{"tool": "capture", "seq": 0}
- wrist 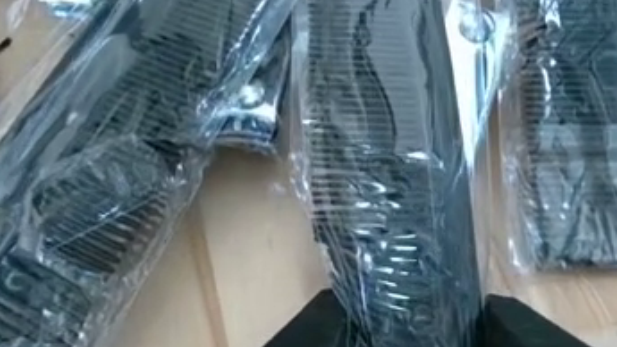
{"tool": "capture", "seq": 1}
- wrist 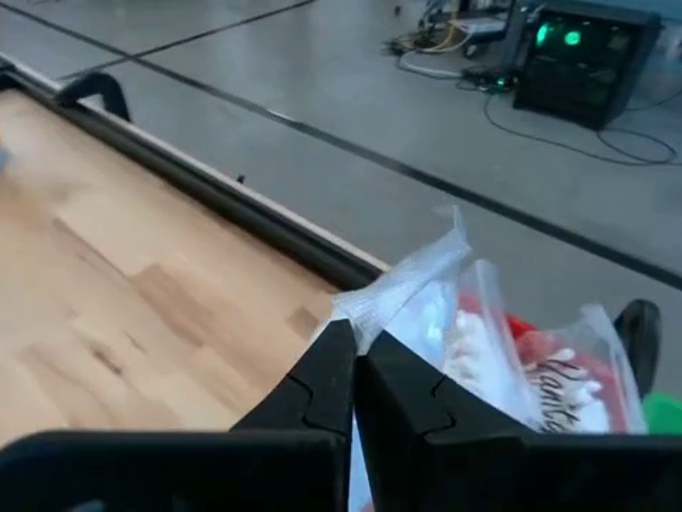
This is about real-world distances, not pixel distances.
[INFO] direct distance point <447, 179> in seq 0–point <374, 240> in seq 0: 1.7 centimetres
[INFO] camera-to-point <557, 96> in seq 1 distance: 257.6 centimetres
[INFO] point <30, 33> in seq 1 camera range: 342.6 centimetres
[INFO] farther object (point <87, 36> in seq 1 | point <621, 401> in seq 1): point <87, 36> in seq 1
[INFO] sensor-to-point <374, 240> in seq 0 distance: 9.7 centimetres
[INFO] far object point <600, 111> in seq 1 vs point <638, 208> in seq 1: point <600, 111> in seq 1
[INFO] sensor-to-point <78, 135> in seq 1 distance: 49.5 centimetres
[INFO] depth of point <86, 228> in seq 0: 11.1 centimetres
